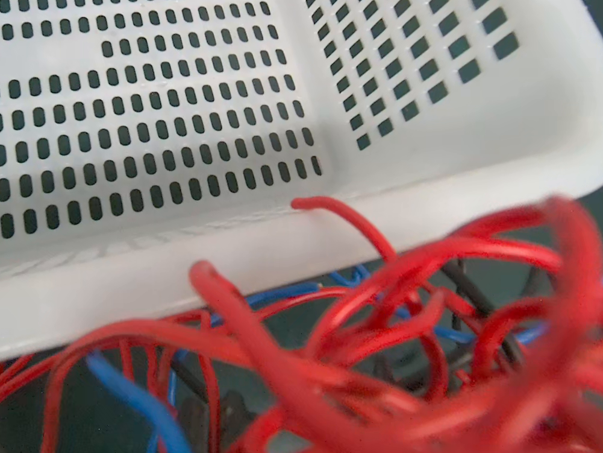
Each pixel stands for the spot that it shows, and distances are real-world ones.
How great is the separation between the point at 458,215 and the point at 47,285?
98mm

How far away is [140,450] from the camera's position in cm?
15.9

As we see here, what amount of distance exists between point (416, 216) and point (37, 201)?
15.1 centimetres

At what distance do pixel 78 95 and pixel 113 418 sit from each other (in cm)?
13.8

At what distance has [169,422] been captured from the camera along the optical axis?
0.075 metres

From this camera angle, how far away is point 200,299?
8.0 cm

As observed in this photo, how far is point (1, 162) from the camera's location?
157 mm

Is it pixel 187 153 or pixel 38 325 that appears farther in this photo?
pixel 187 153

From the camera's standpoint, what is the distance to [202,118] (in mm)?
200

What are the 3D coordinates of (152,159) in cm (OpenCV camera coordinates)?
(-7.3, -3.1, 18.5)

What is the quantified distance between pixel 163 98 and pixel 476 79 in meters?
0.136

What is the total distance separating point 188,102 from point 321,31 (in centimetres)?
8.4

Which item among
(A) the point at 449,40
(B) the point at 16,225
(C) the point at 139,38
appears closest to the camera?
(B) the point at 16,225

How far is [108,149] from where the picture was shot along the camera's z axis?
0.577ft

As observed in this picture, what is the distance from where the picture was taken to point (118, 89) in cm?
18.5

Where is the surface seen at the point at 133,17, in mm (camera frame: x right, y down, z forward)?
(-91, -106, 199)

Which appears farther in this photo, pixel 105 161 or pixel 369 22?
pixel 369 22

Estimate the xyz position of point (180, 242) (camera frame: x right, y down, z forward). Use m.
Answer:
(-0.026, 0.003, 0.083)

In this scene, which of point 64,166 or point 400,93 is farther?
point 400,93

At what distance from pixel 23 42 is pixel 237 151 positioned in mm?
120

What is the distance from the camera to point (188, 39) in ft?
0.679

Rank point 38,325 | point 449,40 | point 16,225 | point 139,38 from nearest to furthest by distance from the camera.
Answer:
point 38,325 < point 16,225 < point 449,40 < point 139,38

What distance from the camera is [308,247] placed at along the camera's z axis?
0.309ft
